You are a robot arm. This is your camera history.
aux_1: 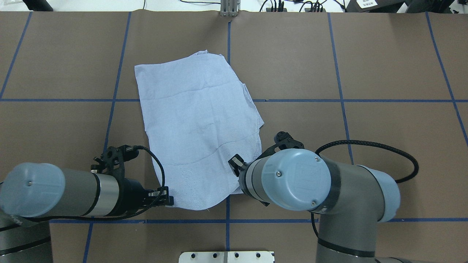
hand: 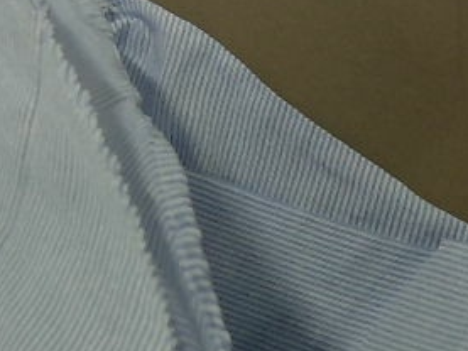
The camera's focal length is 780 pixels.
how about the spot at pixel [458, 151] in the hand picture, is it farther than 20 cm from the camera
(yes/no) yes
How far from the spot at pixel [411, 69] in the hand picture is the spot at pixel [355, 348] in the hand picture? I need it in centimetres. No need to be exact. Going straight from the spot at pixel [355, 348] in the hand picture to the spot at pixel [411, 69] in the hand picture covers 10 cm.
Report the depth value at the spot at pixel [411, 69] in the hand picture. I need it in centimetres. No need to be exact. In camera coordinates, the spot at pixel [411, 69] in the hand picture has a depth of 29 cm.
